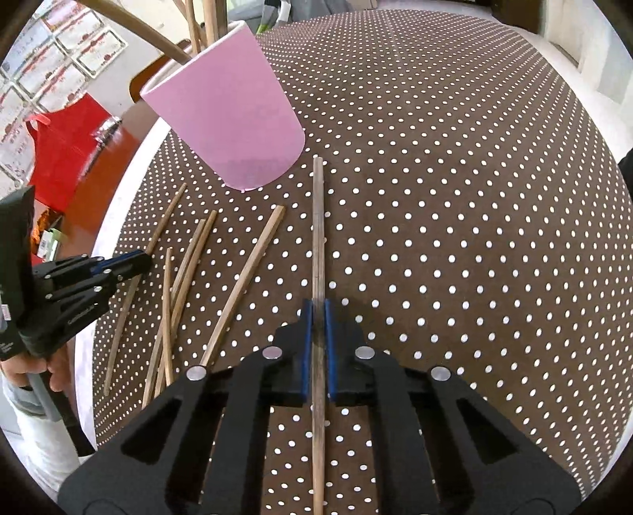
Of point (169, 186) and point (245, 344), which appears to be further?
point (169, 186)

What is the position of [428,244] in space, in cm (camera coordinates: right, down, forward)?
(7.3, -0.1, 15.0)

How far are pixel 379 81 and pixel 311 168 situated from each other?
145mm

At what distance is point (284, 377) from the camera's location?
7.3 cm

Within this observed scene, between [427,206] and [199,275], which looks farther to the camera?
[199,275]

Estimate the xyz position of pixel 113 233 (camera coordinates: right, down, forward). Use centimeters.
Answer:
(-30.9, -1.7, 27.5)

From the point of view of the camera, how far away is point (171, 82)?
104 millimetres

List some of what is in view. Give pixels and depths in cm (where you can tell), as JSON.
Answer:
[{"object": "dotted cloth", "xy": [455, 198], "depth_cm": 15.5}, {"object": "darker chopstick", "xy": [317, 222]}, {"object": "pink cup", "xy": [234, 123], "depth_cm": 14.9}]

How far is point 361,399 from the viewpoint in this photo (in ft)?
0.22

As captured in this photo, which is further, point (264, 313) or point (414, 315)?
point (264, 313)

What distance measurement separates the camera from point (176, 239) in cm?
22.0

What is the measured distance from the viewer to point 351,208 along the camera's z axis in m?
0.18

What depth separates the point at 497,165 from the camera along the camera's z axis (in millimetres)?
153

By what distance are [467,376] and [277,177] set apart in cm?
20.9

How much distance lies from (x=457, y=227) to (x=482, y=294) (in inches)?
1.91

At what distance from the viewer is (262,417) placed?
0.183 ft

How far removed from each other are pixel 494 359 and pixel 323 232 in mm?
145

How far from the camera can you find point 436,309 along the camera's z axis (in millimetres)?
134
